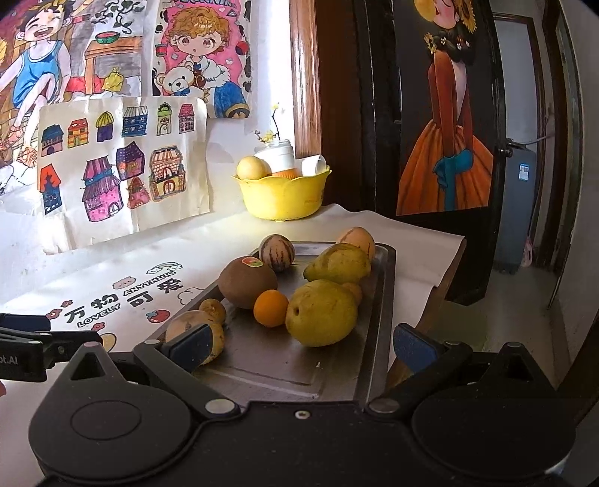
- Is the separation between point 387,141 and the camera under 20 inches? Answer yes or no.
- No.
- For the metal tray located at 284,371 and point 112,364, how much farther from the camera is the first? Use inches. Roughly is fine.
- 6 inches.
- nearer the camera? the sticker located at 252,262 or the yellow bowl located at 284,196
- The sticker.
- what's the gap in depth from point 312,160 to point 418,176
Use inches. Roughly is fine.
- 12 inches.
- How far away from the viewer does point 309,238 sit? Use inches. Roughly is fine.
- 19 inches.
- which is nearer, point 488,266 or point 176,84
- Point 176,84.
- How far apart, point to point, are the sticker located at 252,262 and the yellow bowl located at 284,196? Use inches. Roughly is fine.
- 11 inches.
